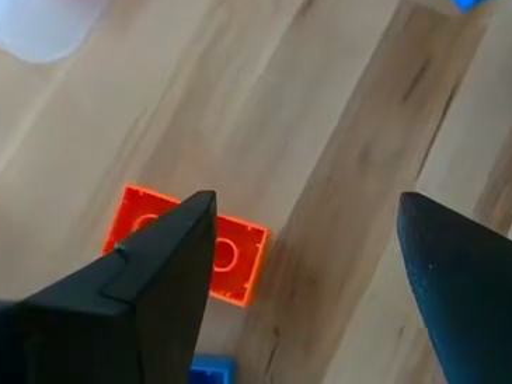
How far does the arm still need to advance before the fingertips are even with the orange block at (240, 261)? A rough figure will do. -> 6cm
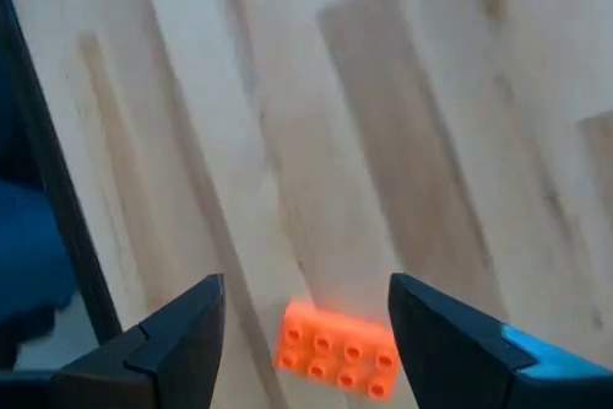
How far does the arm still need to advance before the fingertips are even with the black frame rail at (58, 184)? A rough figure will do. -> 16cm
